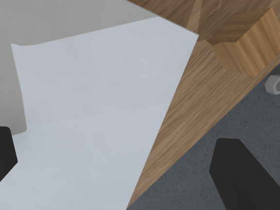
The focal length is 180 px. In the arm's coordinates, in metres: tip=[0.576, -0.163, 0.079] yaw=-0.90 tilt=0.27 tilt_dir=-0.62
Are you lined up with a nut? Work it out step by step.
Nut: pixel (273, 82)
Going straight down, the gripper lands at: (109, 127)
Offset right in the picture ≈ 0.144 m
Offset up in the picture ≈ 0.026 m
Picture right, in the arm's axes = (cos(yaw), sin(yaw)) = (cos(-0.90), sin(-0.90)) = (0.622, -0.783)
Picture up, in the arm's axes = (-sin(yaw), cos(yaw)) = (0.783, 0.622)
Move = offset right × picture right + offset up × picture up = 0.144 × (0.622, -0.783) + 0.026 × (0.783, 0.622) = (0.110, -0.097) m
Target = tip + move = (0.576, -0.163) + (0.110, -0.097) = (0.686, -0.260) m
Distance to move = √(0.110² + (-0.097)²) = 0.147 m
Lined up (within 0.02 m)? 0.147 ≥ 0.02, so no
